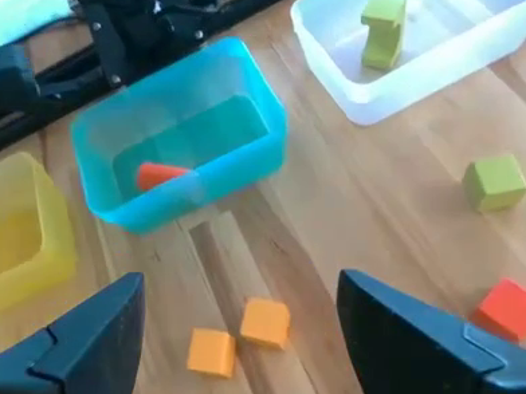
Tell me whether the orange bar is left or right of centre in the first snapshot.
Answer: Left
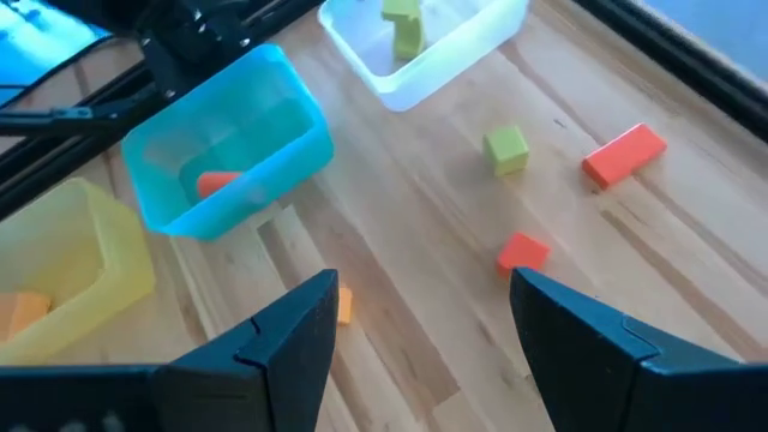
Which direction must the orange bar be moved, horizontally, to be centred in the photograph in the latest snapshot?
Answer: Left
